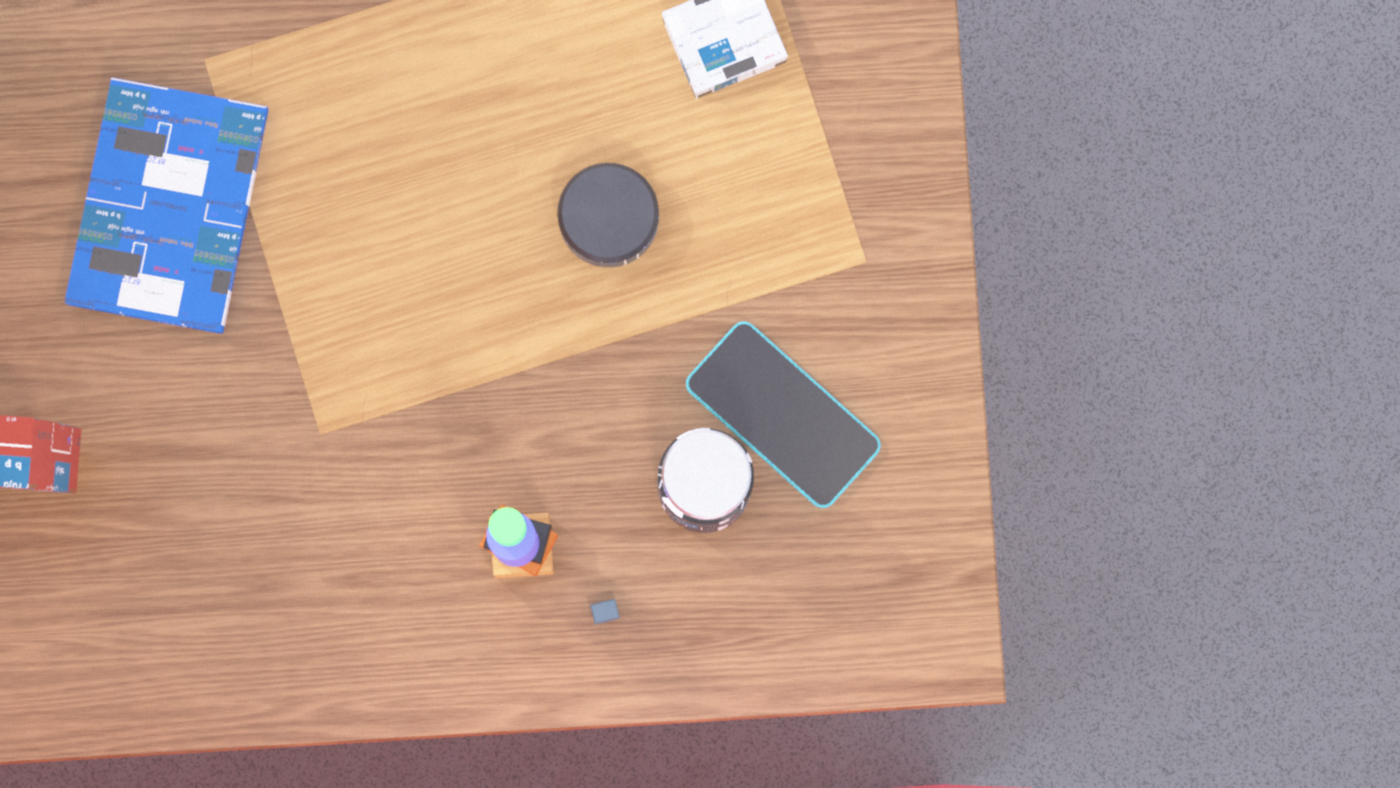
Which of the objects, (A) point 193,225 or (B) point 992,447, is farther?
(B) point 992,447

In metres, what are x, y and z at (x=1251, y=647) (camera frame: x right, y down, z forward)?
(0.591, 0.272, 3.683)

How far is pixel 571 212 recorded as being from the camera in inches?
112.98

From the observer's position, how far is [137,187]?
2.890 meters

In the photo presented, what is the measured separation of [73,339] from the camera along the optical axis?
9.481 ft

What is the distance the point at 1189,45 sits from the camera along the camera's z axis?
147.81 inches

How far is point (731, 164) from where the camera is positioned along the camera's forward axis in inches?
114.62

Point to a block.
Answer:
[605,611]

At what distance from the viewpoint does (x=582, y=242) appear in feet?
9.406

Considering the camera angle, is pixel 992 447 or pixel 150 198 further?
pixel 992 447

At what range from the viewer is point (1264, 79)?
3.751 m

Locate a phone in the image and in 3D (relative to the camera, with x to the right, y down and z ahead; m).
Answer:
[783,414], at (0.070, 0.017, 2.882)

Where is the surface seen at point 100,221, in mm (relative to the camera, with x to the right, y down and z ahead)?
(-503, -145, 2886)

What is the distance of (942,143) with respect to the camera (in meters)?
2.917

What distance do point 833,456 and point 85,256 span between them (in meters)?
0.649

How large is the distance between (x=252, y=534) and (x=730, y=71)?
0.558 m

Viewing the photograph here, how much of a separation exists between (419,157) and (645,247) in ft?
0.688

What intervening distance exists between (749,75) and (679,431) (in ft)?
1.010
